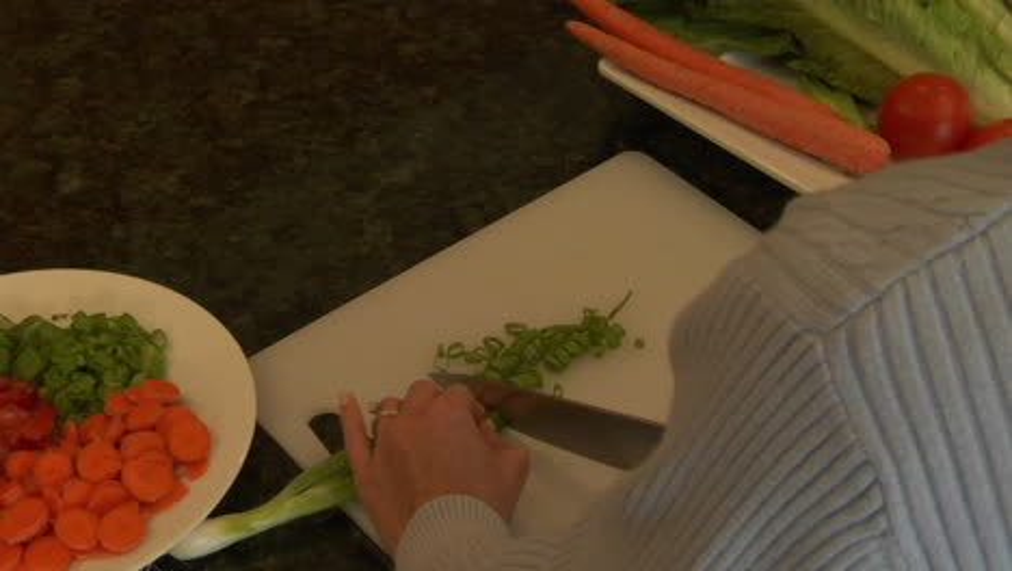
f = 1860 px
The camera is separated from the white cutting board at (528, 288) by 4 ft.
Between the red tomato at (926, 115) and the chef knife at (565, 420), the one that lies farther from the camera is the red tomato.
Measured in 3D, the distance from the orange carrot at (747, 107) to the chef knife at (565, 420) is 1 ft.
